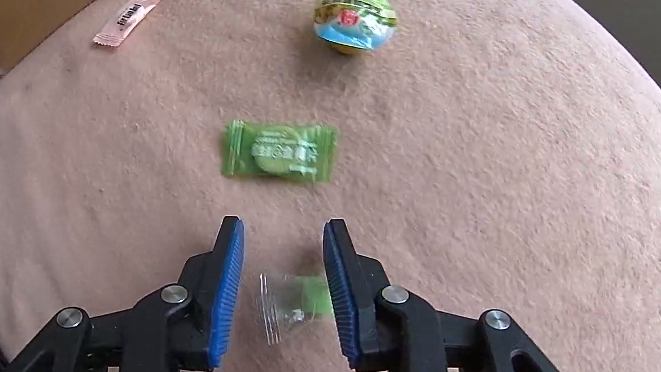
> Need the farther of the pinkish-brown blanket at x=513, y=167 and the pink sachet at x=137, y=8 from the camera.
The pink sachet.
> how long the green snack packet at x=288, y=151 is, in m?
0.047 m.
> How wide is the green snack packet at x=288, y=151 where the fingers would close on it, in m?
0.022 m.
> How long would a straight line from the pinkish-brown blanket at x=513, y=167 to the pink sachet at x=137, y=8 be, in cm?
22.7 cm.
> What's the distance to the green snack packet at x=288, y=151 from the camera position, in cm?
14.5 cm.
